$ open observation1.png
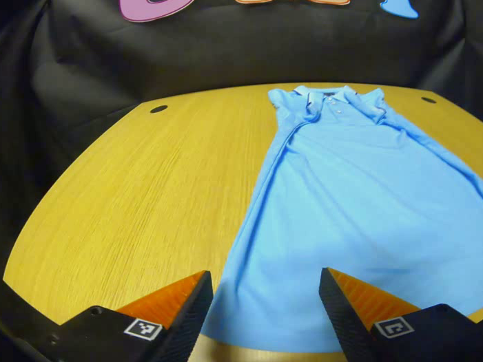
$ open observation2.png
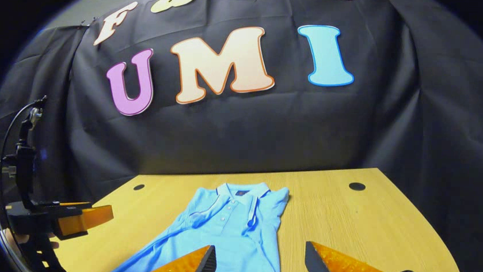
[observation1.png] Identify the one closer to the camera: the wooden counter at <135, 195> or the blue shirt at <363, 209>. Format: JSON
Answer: {"estimate": "blue shirt"}
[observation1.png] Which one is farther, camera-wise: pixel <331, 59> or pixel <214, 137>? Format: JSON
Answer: {"estimate": "pixel <331, 59>"}
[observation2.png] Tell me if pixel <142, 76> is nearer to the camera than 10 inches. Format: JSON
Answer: {"estimate": false}
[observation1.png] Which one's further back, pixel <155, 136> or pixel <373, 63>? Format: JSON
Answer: {"estimate": "pixel <373, 63>"}
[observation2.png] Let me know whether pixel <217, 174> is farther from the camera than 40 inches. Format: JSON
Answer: {"estimate": false}
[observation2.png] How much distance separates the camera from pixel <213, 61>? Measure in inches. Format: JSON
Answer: {"estimate_in": 24}
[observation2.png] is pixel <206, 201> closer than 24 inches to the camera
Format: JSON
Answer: {"estimate": true}
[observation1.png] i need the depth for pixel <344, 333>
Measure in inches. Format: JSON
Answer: {"estimate_in": 3}
